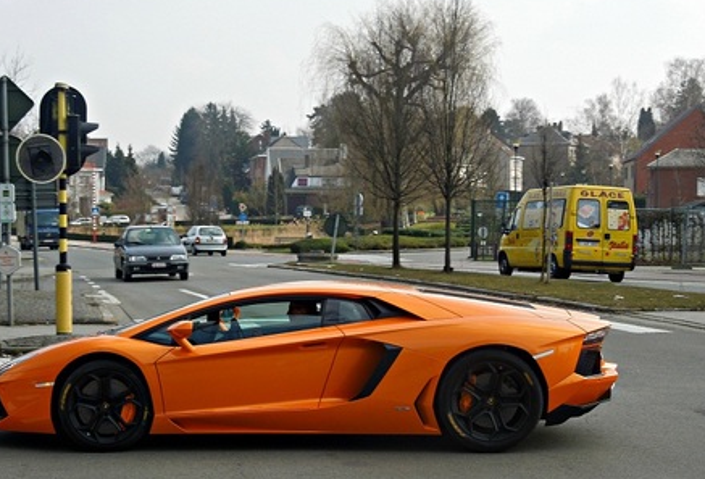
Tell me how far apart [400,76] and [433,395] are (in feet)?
125

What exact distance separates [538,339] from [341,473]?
1.74 metres

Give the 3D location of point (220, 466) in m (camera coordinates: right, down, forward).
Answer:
(-0.88, 1.52, 8.36)

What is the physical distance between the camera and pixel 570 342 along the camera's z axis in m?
8.94

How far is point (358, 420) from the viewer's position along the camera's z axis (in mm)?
8756

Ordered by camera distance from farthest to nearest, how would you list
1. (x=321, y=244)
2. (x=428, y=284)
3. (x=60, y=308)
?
1. (x=321, y=244)
2. (x=428, y=284)
3. (x=60, y=308)

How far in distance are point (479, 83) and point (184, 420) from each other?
33365 millimetres

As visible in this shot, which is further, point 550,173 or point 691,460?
point 550,173

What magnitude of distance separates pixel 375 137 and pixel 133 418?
1280 inches

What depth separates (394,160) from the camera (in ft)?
132

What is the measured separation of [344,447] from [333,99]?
163ft

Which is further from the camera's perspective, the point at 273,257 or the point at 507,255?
the point at 273,257

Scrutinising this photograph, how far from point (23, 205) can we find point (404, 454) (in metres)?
18.8

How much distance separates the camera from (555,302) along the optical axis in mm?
23781

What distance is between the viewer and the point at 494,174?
166 ft

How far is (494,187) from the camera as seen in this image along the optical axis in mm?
72576

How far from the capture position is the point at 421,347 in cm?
876

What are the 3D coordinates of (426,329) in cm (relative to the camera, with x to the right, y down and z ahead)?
(52, 63, 883)

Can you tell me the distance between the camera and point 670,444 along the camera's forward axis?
936cm

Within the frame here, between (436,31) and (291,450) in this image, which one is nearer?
(291,450)

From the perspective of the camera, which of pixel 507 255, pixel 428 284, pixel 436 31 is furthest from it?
pixel 436 31

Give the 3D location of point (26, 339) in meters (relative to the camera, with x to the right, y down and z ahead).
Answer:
(-4.10, 1.26, 15.63)

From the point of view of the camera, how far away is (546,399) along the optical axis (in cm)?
883
